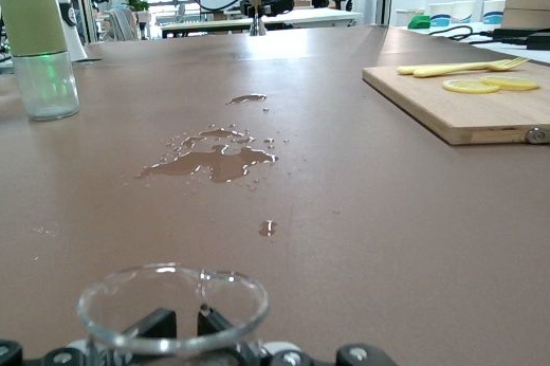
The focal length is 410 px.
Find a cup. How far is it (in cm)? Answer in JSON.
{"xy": [175, 345], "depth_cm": 11.2}
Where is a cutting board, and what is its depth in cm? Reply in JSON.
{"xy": [498, 117], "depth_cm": 36.7}
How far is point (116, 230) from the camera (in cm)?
26.2
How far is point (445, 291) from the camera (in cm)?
18.8
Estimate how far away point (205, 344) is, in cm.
11.4
